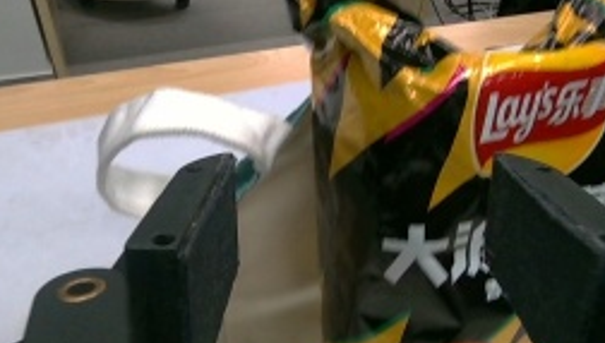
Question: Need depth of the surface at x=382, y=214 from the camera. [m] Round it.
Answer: Close to 0.16 m.

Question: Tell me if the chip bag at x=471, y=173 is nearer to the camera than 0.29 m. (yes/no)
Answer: yes

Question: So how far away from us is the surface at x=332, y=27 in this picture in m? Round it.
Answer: About 0.15 m from the camera.

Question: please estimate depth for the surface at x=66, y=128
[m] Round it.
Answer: It's 0.39 m away.

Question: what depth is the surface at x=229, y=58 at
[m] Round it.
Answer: Around 0.52 m.

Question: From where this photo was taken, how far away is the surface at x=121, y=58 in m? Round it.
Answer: I'd estimate 1.61 m.

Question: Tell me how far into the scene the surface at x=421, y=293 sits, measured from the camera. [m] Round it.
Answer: About 0.18 m from the camera.

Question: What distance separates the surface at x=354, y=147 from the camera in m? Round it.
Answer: Maybe 0.16 m.

